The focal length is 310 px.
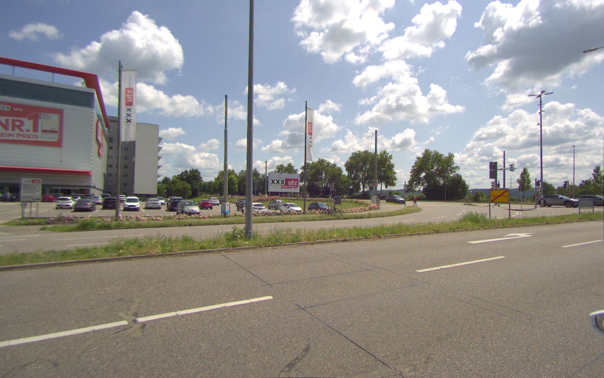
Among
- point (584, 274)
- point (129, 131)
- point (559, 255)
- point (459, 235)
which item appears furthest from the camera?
point (129, 131)

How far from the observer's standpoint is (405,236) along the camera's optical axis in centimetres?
976

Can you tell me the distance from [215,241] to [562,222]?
16.3 meters

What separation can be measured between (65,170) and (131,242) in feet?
254

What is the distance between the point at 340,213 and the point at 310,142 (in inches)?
336

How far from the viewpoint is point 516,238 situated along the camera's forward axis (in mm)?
9777

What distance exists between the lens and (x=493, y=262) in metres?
6.51

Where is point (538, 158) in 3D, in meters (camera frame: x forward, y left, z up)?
(40.34, -30.46, 4.05)

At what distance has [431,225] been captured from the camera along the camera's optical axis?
11852 millimetres

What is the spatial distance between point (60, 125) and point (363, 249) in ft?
271

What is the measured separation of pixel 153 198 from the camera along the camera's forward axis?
43.6 m

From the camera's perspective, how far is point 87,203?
3542 cm

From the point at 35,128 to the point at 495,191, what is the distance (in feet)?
276

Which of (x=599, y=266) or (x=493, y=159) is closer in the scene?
(x=599, y=266)

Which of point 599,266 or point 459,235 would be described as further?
point 459,235

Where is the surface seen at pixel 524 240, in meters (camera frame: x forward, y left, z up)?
(9.31, -6.62, -1.42)

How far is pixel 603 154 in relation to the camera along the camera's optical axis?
74.8 ft

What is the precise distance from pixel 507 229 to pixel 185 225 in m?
15.3

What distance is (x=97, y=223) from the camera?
57.4 feet

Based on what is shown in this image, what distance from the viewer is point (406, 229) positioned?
11.0 m

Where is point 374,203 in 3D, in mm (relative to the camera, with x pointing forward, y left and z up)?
(39927, -8999, -1462)

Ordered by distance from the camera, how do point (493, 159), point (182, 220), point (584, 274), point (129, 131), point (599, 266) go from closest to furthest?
point (584, 274), point (599, 266), point (182, 220), point (129, 131), point (493, 159)

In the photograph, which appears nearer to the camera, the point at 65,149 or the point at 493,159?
the point at 493,159
